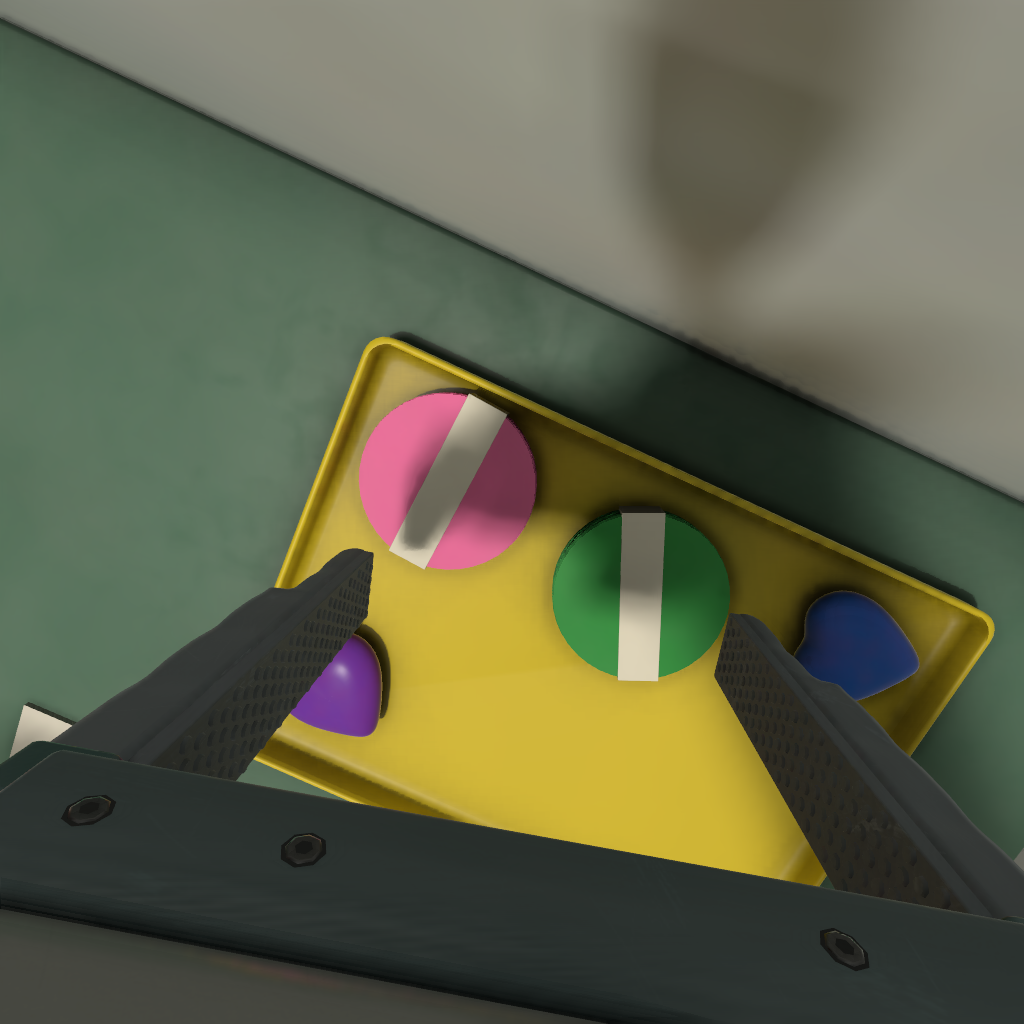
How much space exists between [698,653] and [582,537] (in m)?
0.074

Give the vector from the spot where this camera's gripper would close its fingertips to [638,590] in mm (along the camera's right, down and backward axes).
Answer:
(44, -1, -53)

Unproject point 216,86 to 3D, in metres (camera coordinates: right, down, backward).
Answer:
(-0.097, -0.139, -0.195)

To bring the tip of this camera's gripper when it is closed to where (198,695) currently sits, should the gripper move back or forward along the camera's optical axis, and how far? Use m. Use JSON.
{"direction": "back", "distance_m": 0.098}

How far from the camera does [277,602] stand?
150mm

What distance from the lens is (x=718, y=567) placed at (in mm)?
254

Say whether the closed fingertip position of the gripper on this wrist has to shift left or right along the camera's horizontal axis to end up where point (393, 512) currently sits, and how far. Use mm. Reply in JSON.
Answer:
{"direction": "left", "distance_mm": 63}

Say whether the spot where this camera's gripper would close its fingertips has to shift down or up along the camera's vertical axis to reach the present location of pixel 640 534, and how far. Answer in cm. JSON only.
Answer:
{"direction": "up", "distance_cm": 2.6}

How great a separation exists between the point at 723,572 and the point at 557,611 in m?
0.073

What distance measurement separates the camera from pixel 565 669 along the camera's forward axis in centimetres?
28.4

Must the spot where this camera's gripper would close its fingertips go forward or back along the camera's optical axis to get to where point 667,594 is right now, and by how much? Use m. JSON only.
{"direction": "forward", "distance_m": 0.053}

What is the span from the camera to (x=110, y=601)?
297 millimetres

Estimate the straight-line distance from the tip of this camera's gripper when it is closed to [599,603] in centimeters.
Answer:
6.3

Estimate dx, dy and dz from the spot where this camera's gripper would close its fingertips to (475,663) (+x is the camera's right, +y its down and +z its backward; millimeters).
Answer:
(-29, 38, -81)

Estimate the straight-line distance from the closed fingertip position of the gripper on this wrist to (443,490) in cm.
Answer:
7.8

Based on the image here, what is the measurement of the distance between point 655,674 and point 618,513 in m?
0.075

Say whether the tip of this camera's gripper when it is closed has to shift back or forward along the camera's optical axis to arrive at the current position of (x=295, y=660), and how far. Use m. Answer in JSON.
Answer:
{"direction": "back", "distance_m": 0.061}

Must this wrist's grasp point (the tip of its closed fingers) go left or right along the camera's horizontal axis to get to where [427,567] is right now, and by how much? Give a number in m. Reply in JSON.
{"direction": "left", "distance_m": 0.051}

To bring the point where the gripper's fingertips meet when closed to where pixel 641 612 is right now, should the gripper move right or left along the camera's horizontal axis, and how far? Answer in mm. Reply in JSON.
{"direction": "right", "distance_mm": 45}

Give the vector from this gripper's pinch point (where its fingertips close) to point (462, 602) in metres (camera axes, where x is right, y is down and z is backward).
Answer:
(-0.035, 0.007, -0.075)
